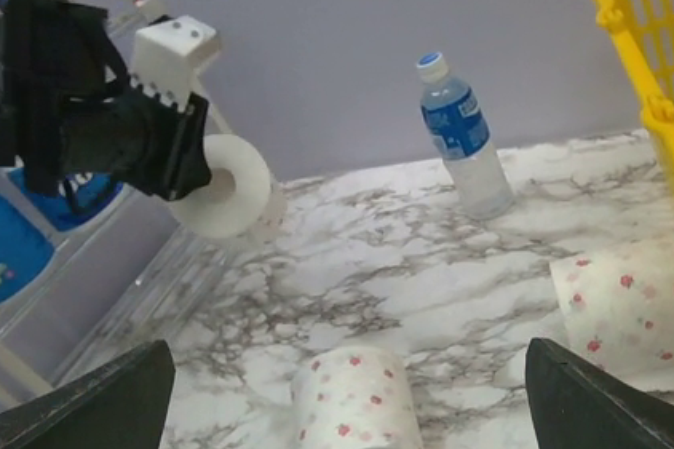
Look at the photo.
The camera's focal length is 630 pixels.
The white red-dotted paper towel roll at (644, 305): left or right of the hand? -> right
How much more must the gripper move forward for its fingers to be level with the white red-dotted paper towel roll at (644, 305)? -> approximately 20 centimeters
